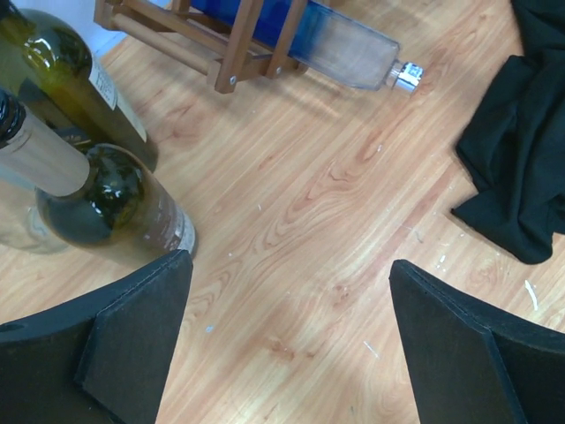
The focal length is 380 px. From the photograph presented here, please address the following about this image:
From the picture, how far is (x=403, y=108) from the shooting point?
1.593 feet

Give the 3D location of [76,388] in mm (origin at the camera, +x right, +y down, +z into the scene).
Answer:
(-40, 34, 73)

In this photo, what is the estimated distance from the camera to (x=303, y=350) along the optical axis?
404mm

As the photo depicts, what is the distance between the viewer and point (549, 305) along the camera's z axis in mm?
418

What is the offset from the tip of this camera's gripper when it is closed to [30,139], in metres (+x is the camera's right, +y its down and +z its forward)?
(-0.115, -0.053, 0.022)

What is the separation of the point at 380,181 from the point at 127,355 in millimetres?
402

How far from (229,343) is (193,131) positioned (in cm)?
25.5

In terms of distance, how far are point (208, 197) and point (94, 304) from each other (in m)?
0.363

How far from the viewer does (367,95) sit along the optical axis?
490 millimetres

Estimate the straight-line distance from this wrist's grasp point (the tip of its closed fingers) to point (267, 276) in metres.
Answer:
0.282

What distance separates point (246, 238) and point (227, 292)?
0.209 feet

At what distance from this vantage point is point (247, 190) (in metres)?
0.453

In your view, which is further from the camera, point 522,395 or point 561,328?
point 561,328

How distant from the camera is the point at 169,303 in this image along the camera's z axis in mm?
126

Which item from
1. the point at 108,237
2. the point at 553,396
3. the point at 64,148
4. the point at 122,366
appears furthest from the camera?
the point at 108,237

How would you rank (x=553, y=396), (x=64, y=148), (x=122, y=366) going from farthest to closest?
1. (x=64, y=148)
2. (x=122, y=366)
3. (x=553, y=396)

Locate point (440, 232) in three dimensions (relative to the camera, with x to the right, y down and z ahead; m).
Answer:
(0.185, 0.024, 0.441)

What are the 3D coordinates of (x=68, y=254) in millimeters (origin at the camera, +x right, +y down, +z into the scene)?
(-240, 48, 430)

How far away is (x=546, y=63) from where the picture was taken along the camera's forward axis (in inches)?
17.64

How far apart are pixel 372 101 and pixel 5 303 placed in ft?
1.599

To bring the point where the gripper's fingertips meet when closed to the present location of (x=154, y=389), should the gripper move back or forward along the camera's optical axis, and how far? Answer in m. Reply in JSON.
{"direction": "back", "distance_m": 0.034}

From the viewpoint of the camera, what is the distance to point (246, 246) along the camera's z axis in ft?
1.427

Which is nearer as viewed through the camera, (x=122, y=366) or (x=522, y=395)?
(x=522, y=395)

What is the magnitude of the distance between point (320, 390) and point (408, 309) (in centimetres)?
31.1

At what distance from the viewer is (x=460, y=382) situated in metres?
0.085

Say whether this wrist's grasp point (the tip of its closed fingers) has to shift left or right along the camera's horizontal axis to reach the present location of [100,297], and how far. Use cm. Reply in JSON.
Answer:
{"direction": "left", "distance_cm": 4.9}
